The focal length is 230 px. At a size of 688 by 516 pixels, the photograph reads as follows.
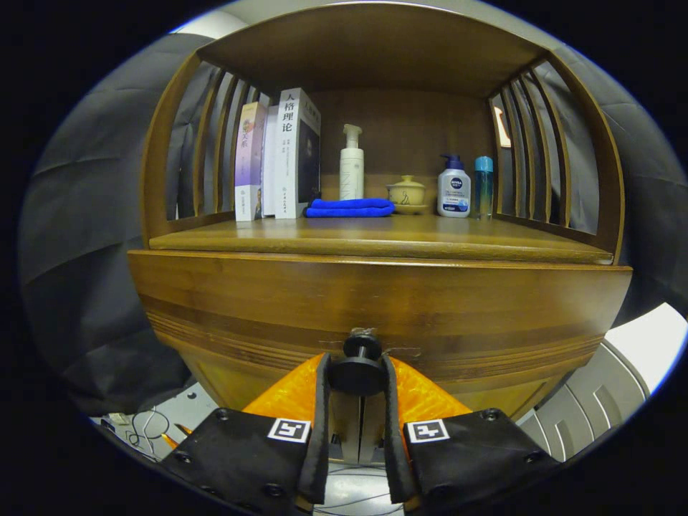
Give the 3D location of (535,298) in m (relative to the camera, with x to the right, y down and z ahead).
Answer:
(0.145, 0.034, 0.132)

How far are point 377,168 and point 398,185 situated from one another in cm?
11.3

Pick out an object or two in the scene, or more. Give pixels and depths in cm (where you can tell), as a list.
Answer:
- slim blue bottle (484, 185): 36.5 cm
- folded blue cloth (349, 208): 34.8 cm
- white pump bottle (350, 166): 38.9 cm
- drawer knob (361, 363): 12.2 cm
- small lidded ceramic pot (405, 193): 39.5 cm
- slatted-sided countertop (398, 233)

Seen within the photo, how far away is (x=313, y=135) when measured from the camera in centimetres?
40.4

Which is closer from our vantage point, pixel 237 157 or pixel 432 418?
pixel 432 418

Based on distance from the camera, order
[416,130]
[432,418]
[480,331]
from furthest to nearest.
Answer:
[416,130]
[480,331]
[432,418]

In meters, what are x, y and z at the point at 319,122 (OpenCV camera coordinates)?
(-0.059, -0.345, 0.440)

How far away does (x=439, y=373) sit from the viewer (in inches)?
6.30

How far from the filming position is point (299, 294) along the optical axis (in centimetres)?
16.6

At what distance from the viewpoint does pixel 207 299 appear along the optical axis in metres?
0.192

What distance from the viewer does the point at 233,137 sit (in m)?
0.332

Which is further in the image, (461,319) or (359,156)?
(359,156)

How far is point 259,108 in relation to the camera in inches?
11.62

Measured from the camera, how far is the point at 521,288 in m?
0.133

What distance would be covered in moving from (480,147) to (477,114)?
0.107 m

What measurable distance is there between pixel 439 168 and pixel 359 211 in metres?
0.262

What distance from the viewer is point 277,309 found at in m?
0.174

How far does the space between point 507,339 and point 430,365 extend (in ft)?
0.226
